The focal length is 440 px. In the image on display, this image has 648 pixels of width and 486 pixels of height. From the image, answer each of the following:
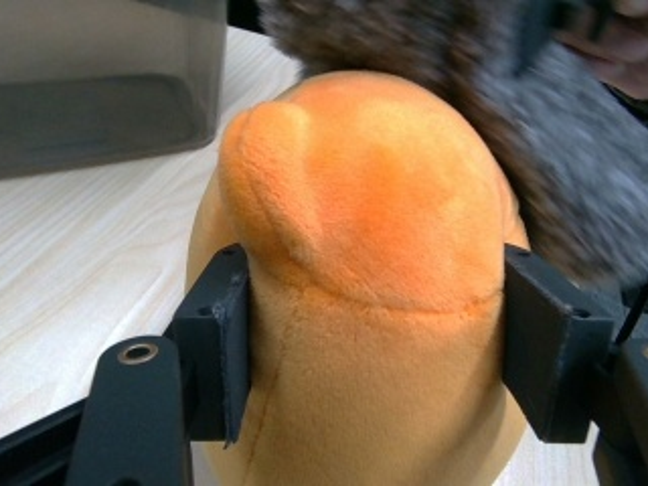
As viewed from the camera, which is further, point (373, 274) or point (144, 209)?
point (144, 209)

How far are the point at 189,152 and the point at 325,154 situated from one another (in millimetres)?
253

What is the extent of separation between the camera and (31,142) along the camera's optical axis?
25.6cm

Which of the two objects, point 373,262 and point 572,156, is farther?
point 572,156

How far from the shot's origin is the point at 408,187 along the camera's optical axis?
0.079 meters

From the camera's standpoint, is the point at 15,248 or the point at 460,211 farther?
the point at 15,248

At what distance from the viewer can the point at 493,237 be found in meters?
0.084

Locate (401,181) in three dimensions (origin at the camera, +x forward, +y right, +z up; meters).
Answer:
(0.079, 0.014, 0.011)

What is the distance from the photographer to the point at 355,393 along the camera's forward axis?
7.2 centimetres

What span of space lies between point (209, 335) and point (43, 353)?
0.163m

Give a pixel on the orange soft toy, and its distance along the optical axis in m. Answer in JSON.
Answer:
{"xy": [359, 304], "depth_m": 0.074}

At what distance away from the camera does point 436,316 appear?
2.92 inches

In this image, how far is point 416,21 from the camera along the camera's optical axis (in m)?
0.106

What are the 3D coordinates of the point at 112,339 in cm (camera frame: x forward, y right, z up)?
(20.0, -9.6, -4.4)

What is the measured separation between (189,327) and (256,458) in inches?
1.13

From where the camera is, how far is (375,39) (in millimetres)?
109

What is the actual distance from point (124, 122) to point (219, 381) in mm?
246

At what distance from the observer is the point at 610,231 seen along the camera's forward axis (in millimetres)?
118
